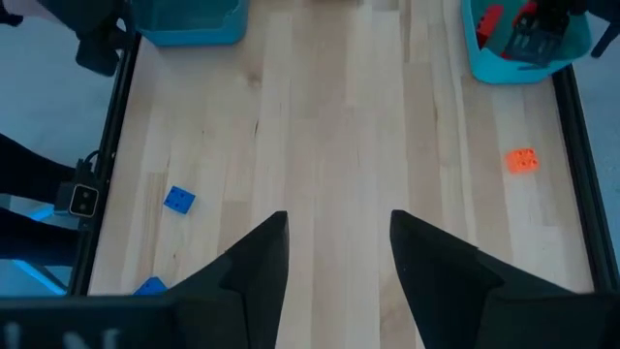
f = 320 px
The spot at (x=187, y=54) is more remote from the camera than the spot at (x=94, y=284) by 9.7 cm.
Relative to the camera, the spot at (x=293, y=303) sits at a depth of 44.5 cm.
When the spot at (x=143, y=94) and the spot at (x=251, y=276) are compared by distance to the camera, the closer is the spot at (x=251, y=276).
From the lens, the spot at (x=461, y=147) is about 49.0 cm away.
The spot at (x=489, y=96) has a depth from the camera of 50.8 cm.
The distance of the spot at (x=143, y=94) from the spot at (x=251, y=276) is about 58.0 cm.
